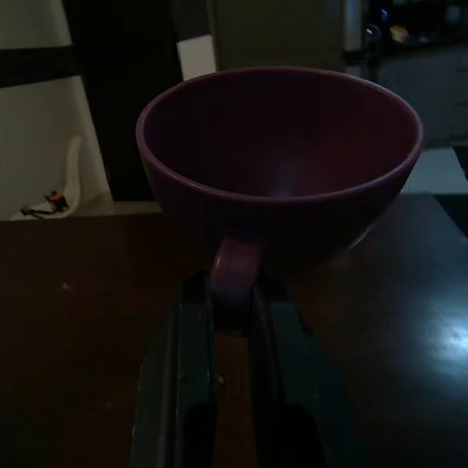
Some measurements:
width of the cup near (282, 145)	7.9 centimeters
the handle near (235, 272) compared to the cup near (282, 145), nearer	The handle
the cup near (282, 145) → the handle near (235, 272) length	8.8 centimeters
